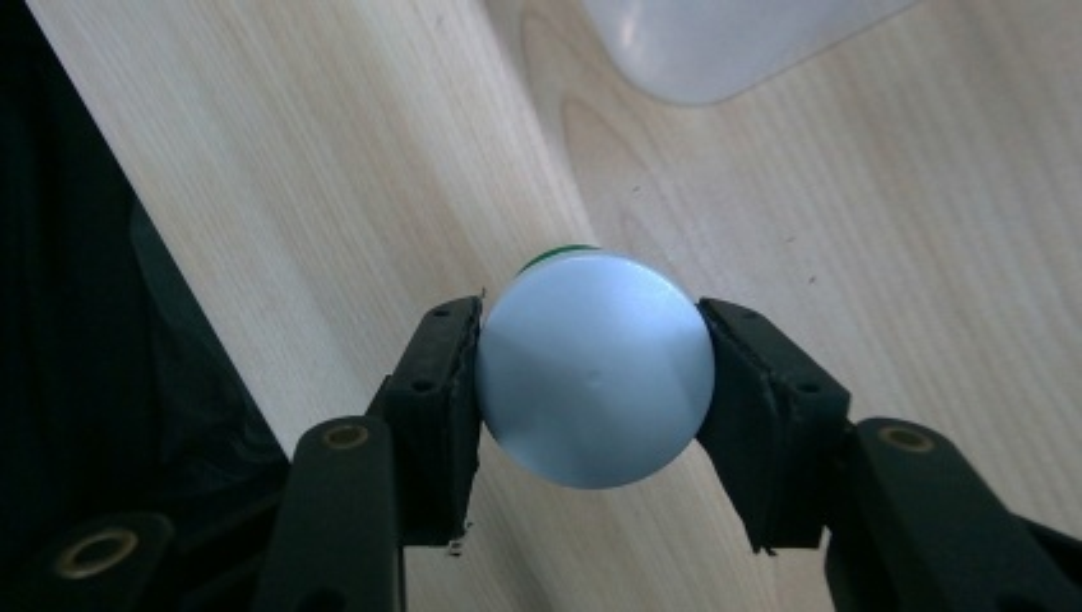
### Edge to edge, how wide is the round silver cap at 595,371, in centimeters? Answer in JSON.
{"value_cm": 3.7}

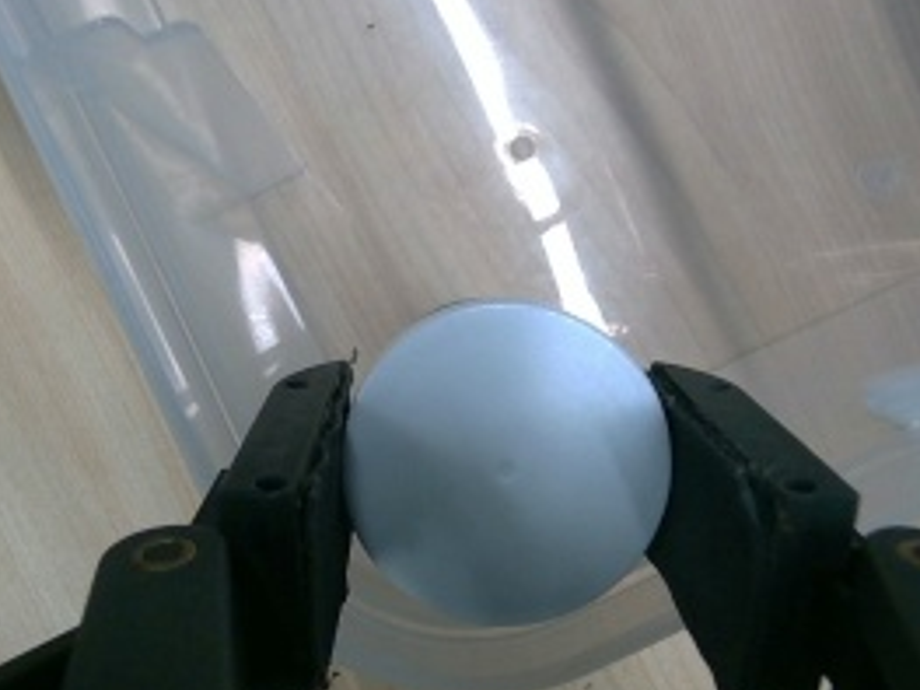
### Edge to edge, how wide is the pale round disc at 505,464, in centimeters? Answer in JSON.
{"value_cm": 3.7}

